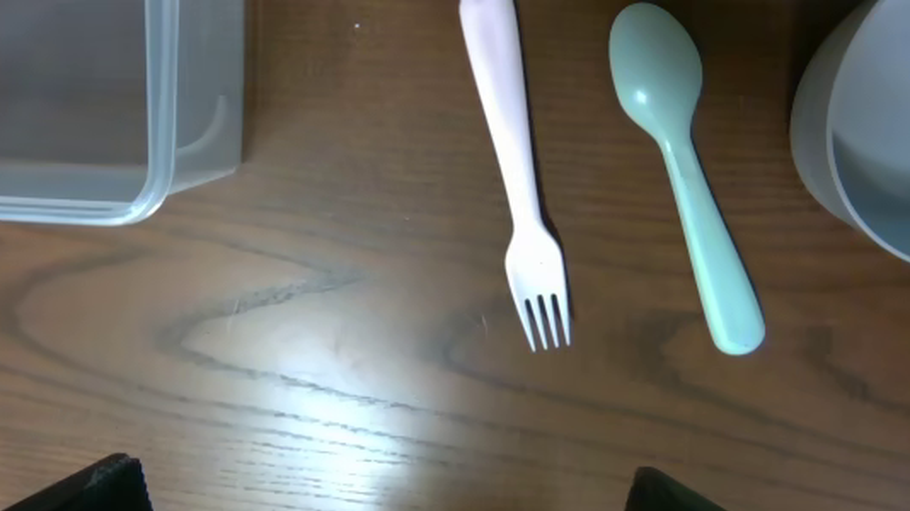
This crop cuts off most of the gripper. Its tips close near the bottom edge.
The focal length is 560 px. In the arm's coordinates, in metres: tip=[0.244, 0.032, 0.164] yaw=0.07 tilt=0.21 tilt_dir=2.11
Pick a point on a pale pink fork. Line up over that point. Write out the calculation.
Pale pink fork: at (520, 189)
Spot straight below the gripper: (416, 289)
Error right in the image ≈ 0.045 m
Error up in the image ≈ 0.048 m
Image right, in the arm's axes = (cos(yaw), sin(yaw)) = (cos(0.07), sin(0.07)) = (0.998, 0.070)
Image up, in the arm's axes = (-sin(yaw), cos(yaw)) = (-0.070, 0.998)
Move = error right × image right + error up × image up = 0.045 × (0.998, 0.070) + 0.048 × (-0.070, 0.998) = (0.042, 0.051) m
New position = tip + move = (0.244, 0.032) + (0.042, 0.051) = (0.286, 0.083) m
Length of the move = √(0.042² + 0.051²) = 0.066 m
Lined up before moving (within 0.02 m)? 0.066 ≥ 0.02, so no
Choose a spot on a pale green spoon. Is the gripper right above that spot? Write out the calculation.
Pale green spoon: at (691, 189)
Spot straight below the gripper: (416, 289)
Error right in the image ≈ 0.117 m
Error up in the image ≈ 0.049 m
Image right, in the arm's axes = (cos(yaw), sin(yaw)) = (cos(0.07), sin(0.07)) = (0.998, 0.070)
Image up, in the arm's axes = (-sin(yaw), cos(yaw)) = (-0.070, 0.998)
Move = error right × image right + error up × image up = 0.117 × (0.998, 0.070) + 0.049 × (-0.070, 0.998) = (0.113, 0.057) m
New position = tip + move = (0.244, 0.032) + (0.113, 0.057) = (0.357, 0.089) m
Length of the move = √(0.113² + 0.057²) = 0.127 m
Lined up (within 0.02 m)? 0.127 ≥ 0.02, so no
